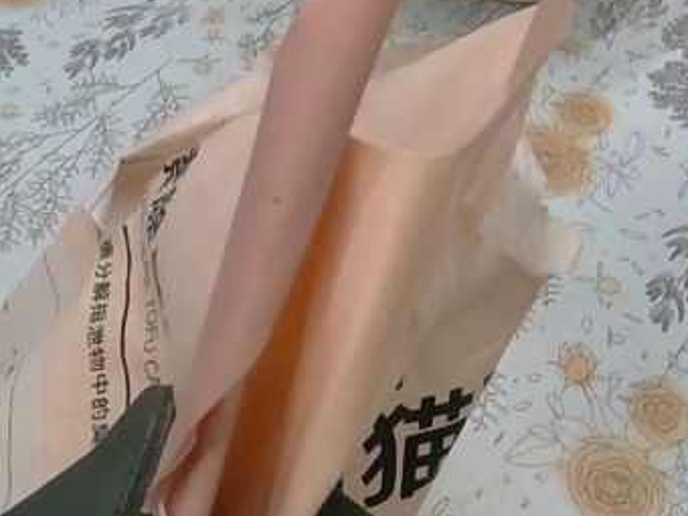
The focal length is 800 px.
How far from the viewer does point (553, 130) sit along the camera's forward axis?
0.45 meters

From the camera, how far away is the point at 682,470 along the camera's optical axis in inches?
13.69

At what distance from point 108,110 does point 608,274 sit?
263 millimetres

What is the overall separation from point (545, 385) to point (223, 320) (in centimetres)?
30.3

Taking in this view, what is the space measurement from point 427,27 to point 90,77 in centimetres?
19.5

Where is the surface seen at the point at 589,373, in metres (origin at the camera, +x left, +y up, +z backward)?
(-0.106, -0.051, -0.367)

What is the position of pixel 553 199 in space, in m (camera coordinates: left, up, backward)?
(-0.102, 0.028, -0.421)

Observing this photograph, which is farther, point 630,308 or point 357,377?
point 630,308

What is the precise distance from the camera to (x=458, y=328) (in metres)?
0.16

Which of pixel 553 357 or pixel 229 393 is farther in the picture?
pixel 553 357

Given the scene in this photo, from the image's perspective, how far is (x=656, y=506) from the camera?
1.106 feet

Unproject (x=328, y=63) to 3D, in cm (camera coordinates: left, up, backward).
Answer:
(0.2, 1.7, -7.0)

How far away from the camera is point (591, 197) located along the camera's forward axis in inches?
16.72

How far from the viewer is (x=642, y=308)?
39.1cm

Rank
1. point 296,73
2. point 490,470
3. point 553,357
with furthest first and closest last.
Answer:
point 553,357 → point 490,470 → point 296,73

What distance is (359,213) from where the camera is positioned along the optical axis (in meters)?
0.08

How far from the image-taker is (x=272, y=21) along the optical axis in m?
0.47

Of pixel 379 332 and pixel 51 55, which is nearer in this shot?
pixel 379 332

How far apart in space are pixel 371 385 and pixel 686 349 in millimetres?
336

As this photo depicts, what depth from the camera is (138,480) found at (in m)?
0.10

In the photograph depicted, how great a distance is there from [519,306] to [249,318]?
4.01 inches

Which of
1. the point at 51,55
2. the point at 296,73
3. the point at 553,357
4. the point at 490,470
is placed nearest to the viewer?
the point at 296,73
